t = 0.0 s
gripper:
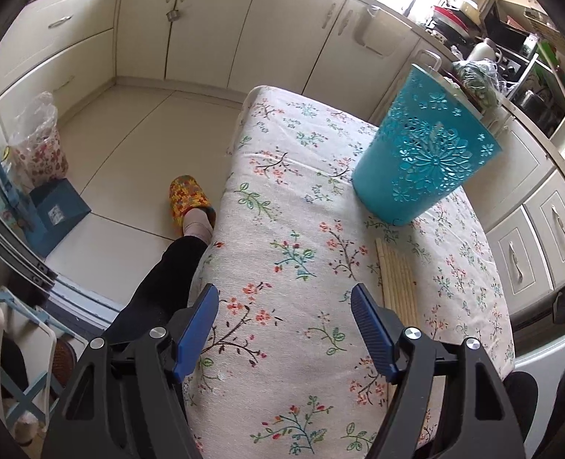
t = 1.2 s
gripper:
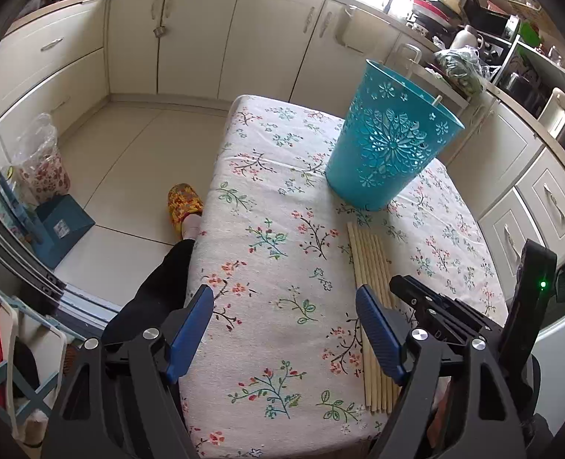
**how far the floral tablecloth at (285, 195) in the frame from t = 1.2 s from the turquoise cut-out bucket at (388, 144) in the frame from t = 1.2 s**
That's roughly 0.125 metres.

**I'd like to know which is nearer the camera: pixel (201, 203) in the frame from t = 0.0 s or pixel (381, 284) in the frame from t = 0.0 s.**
That's pixel (381, 284) in the frame from t = 0.0 s.

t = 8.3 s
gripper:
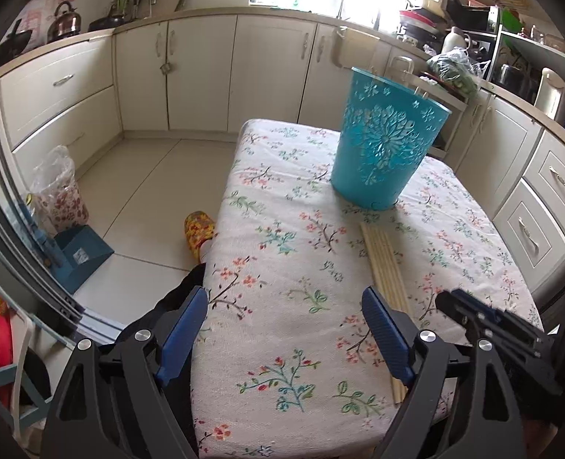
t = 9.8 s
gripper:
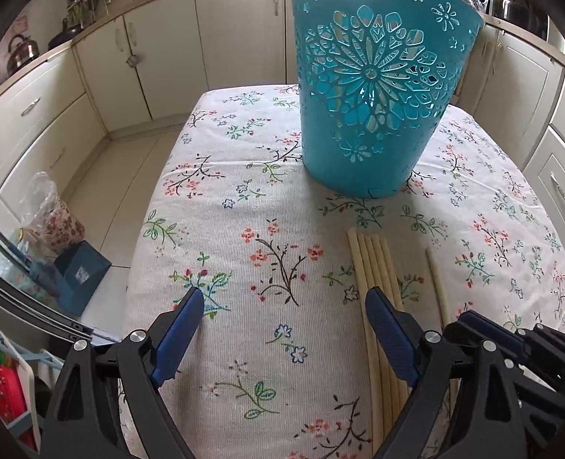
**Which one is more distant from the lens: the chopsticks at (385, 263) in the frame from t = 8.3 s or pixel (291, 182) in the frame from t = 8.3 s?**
Pixel (291, 182) in the frame from t = 8.3 s.

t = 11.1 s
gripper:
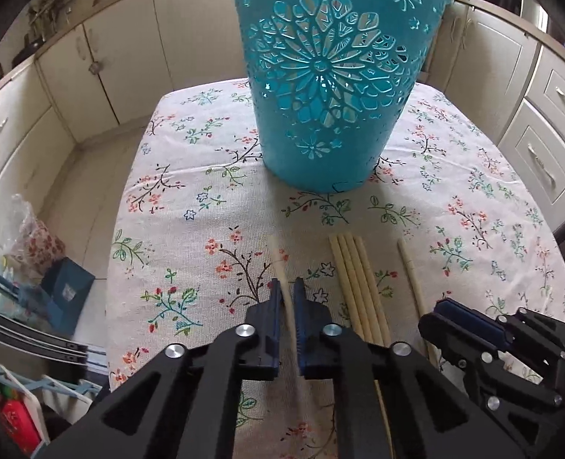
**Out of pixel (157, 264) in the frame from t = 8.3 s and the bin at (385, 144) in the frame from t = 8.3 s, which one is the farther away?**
Pixel (157, 264) in the frame from t = 8.3 s is farther.

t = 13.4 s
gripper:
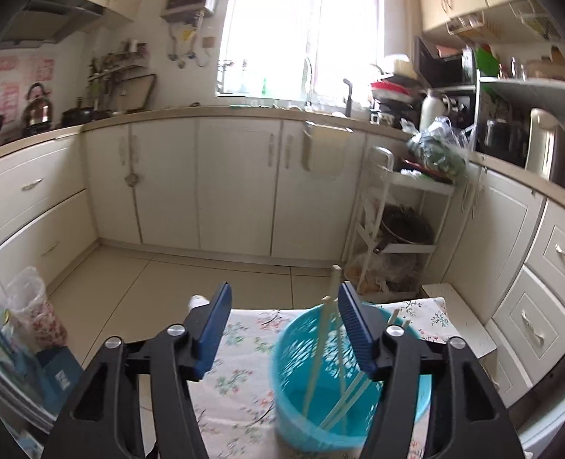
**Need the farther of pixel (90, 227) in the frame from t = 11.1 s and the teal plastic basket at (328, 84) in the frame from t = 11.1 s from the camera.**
Pixel (90, 227) in the frame from t = 11.1 s, it's more distant.

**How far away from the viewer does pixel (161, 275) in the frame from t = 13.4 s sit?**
Estimated at 1.032 metres.

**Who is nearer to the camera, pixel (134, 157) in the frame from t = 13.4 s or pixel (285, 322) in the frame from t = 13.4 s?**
Pixel (285, 322) in the frame from t = 13.4 s is in front.

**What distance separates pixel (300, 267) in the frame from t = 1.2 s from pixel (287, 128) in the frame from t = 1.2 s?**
Looks like 0.235 metres.

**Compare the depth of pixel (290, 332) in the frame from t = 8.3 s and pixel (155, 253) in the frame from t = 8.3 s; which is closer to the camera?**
Pixel (290, 332) in the frame from t = 8.3 s is closer to the camera.

